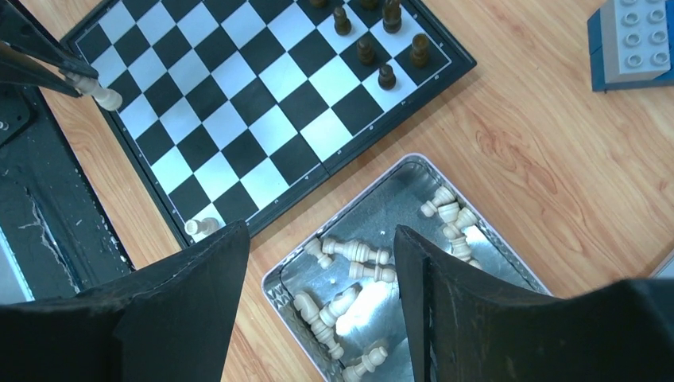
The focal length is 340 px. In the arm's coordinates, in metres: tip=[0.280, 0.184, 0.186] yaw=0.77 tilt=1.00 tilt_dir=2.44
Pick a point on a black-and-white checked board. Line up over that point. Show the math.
Black-and-white checked board: at (256, 107)
Going straight down, the gripper lands at: (358, 230)
Error right in the picture ≈ -0.094 m
Error up in the picture ≈ 0.116 m
Picture right, in the arm's axes = (cos(yaw), sin(yaw)) = (cos(0.77), sin(0.77)) = (0.718, 0.696)
Picture up, in the arm's axes = (-sin(yaw), cos(yaw)) = (-0.696, 0.718)
Move = error right × picture right + error up × picture up = -0.094 × (0.718, 0.696) + 0.116 × (-0.696, 0.718) = (-0.148, 0.018) m
New position = tip + move = (0.280, 0.184) + (-0.148, 0.018) = (0.132, 0.202) m
Distance to move = √((-0.148)² + 0.018²) = 0.149 m
Lined up before moving (within 0.02 m)? 0.149 ≥ 0.02, so no
